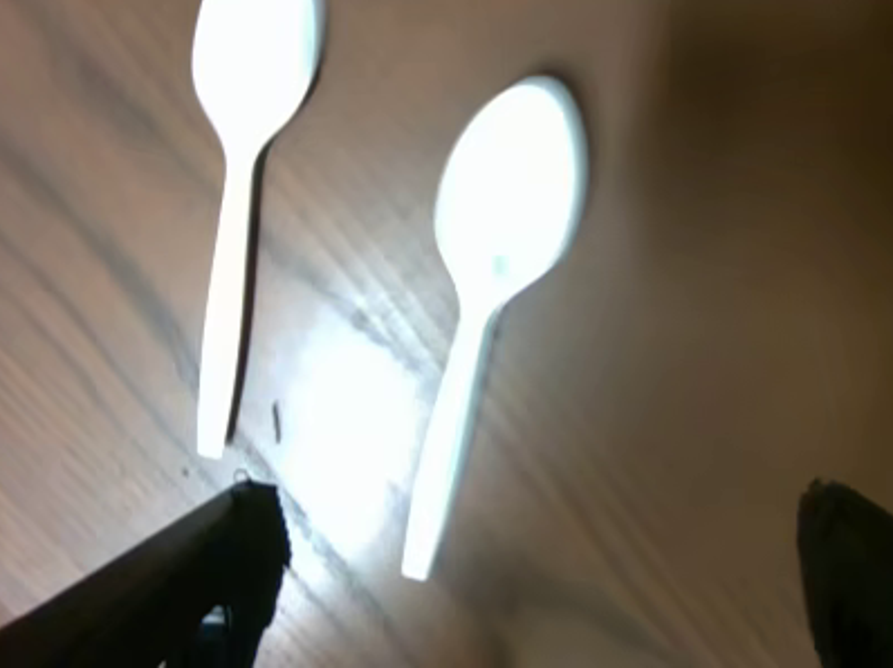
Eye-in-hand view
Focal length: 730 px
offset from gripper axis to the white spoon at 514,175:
left by 0.4 cm; up by 0.2 cm
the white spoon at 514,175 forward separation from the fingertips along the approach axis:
13.1 cm
